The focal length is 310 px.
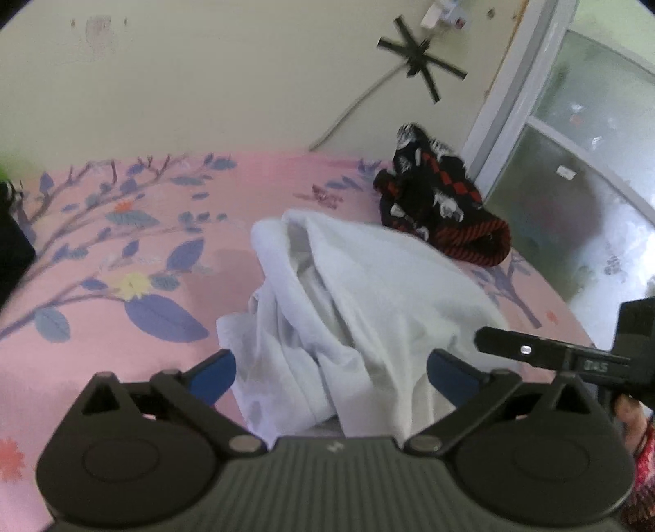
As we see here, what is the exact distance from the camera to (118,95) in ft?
0.88

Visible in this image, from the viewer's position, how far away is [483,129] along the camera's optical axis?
0.59m

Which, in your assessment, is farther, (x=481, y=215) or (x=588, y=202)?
(x=588, y=202)

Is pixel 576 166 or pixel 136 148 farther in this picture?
pixel 576 166

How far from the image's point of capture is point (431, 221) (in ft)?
1.22

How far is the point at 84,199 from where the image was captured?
271 mm

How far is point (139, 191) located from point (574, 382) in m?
0.43

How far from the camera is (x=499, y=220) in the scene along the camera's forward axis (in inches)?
14.51

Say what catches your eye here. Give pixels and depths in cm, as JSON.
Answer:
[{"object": "white garment", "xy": [352, 311], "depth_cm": 15.9}, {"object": "pink floral bedsheet", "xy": [123, 254], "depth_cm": 23.3}]

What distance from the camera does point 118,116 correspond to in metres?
0.29

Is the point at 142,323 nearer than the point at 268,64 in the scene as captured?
Yes

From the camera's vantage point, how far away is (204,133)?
0.38 m

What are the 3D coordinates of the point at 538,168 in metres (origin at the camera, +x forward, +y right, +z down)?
(0.518, 0.438, -0.247)

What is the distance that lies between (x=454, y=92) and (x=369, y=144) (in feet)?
0.76

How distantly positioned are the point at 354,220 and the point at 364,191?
11.6cm

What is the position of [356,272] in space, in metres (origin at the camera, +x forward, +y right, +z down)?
(0.173, 0.012, -0.006)

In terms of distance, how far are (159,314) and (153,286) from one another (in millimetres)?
32

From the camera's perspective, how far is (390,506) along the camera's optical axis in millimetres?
43
